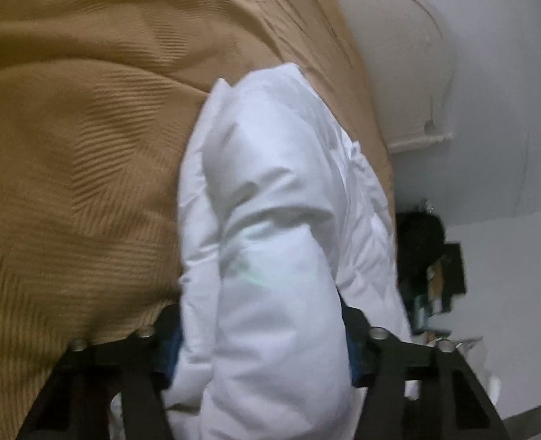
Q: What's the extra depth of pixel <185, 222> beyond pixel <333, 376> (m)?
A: Approximately 0.025 m.
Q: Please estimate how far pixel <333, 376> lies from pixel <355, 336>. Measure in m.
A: Roughly 0.017 m in a straight line.
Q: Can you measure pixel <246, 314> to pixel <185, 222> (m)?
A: I'd say 0.043 m.
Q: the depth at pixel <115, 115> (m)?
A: Close to 0.068 m.
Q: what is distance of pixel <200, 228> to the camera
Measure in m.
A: Maybe 0.093 m.
